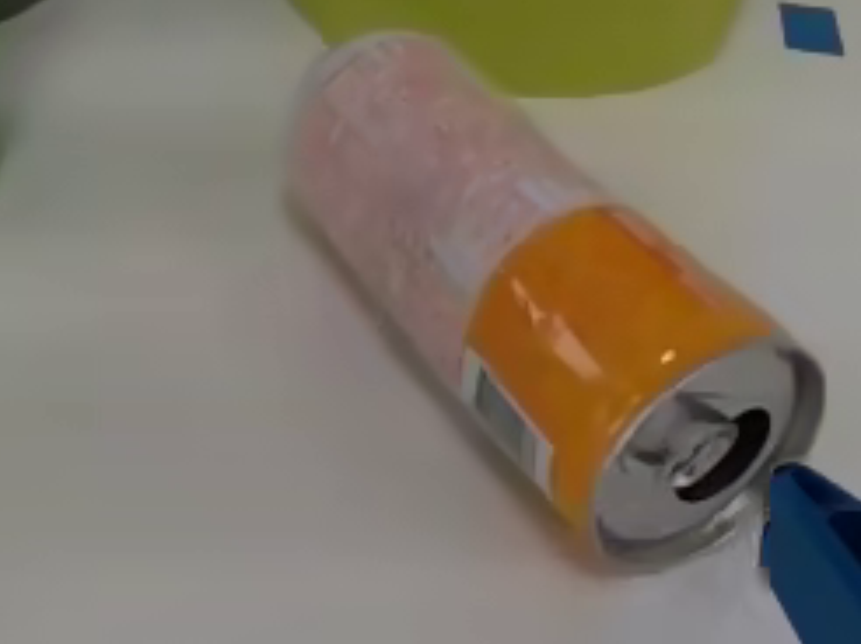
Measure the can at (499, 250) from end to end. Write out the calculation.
Actual span ~ 13.3 cm
Opposite edges: (315, 66), (748, 499)
Span in the image = sqrt((748 - 315)**2 + (499 - 66)**2) = 612 px
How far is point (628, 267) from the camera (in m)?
0.251
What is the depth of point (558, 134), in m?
0.395
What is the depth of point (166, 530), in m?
0.261
